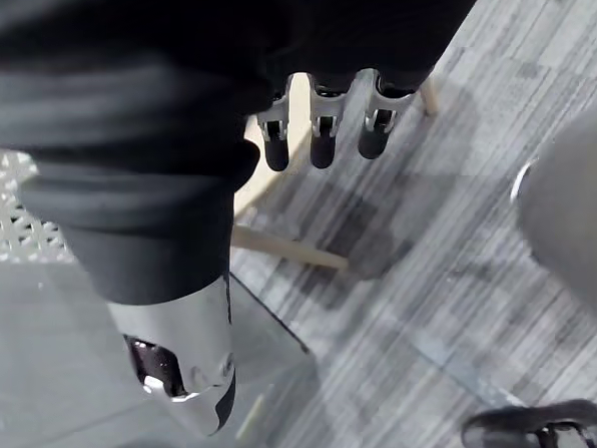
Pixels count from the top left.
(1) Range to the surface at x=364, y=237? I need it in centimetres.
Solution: ~63.8 cm.
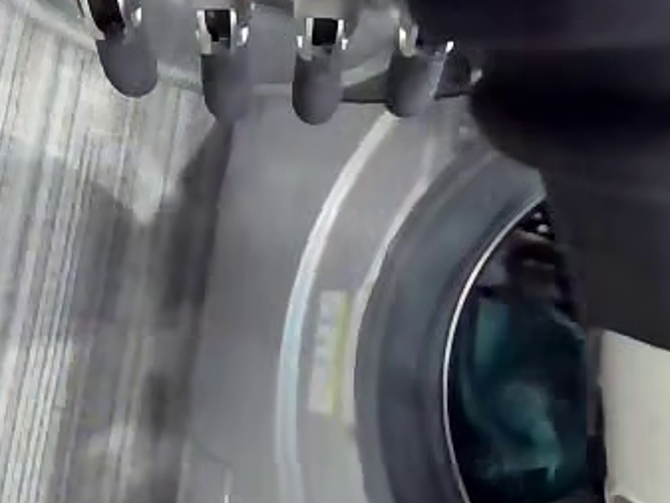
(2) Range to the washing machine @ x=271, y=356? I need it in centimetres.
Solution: ~54.8 cm.
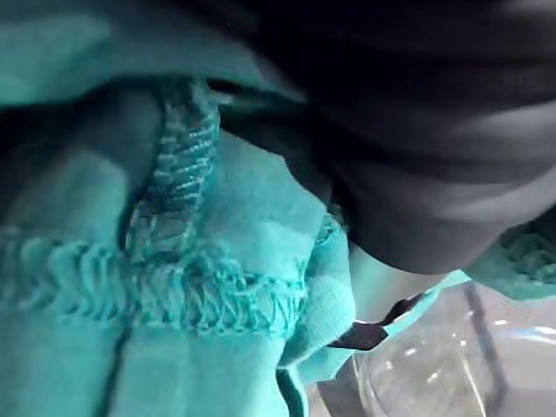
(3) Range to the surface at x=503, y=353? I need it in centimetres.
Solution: ~41.4 cm.
